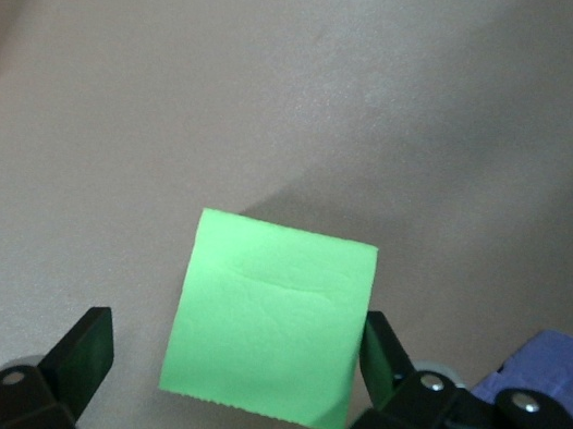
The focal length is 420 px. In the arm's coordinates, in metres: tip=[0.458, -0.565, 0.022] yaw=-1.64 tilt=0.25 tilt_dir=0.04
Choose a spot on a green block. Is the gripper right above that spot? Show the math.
Green block: pixel (266, 335)
Where the gripper would land: (237, 332)
Error right in the image ≈ 0.013 m
Error up in the image ≈ 0.005 m
Image right, in the arm's axes = (cos(yaw), sin(yaw)) = (cos(-1.64), sin(-1.64)) = (-0.069, -0.998)
Image up, in the arm's axes = (-sin(yaw), cos(yaw)) = (0.998, -0.069)
Move = error right * image right + error up * image up = 0.013 * (-0.069, -0.998) + 0.005 * (0.998, -0.069) = (0.004, -0.013) m
Target = tip + move = (0.458, -0.565) + (0.004, -0.013) = (0.462, -0.578) m
Length of the move = sqrt(0.004^2 + (-0.013)^2) = 0.014 m
Lined up (within 0.02 m)? 0.014 < 0.02, so yes
